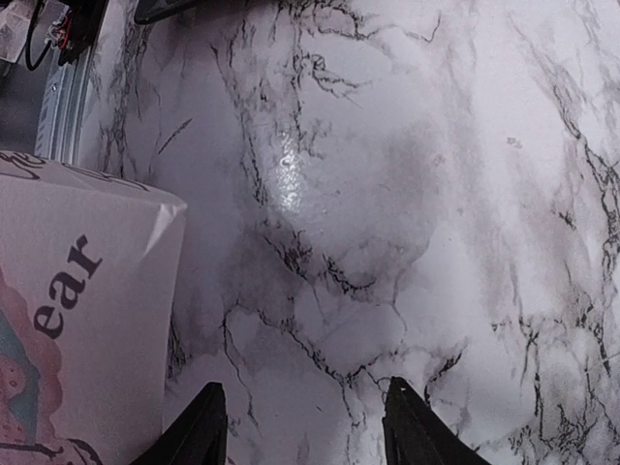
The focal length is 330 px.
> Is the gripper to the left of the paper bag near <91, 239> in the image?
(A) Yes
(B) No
(B) No
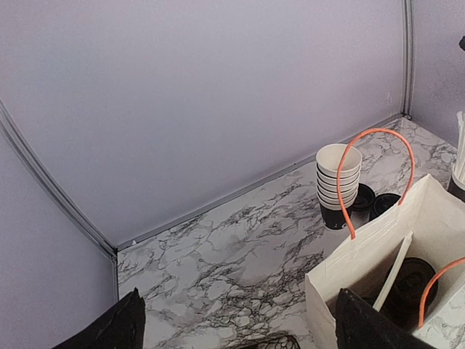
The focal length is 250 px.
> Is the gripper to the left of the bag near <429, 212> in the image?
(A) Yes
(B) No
(A) Yes
